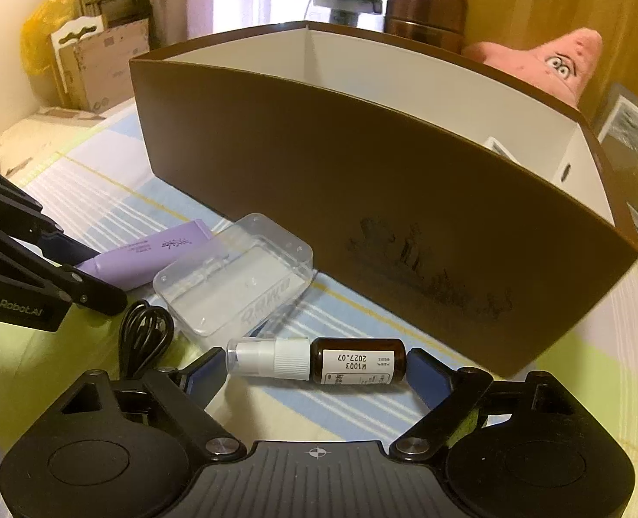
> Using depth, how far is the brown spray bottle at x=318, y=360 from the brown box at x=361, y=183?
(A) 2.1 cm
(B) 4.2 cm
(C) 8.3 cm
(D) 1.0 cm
(C) 8.3 cm
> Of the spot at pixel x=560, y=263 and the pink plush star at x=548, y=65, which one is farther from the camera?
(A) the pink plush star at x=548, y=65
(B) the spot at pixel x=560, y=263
(A) the pink plush star at x=548, y=65
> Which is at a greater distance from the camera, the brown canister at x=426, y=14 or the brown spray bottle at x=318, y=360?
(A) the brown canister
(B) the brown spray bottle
(A) the brown canister
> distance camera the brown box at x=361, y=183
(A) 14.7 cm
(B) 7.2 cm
(A) 14.7 cm
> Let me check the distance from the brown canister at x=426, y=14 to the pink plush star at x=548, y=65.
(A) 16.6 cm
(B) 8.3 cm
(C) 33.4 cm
(A) 16.6 cm
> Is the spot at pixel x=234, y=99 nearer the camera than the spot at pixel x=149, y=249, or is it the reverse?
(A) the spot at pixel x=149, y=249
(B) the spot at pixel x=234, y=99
(B) the spot at pixel x=234, y=99
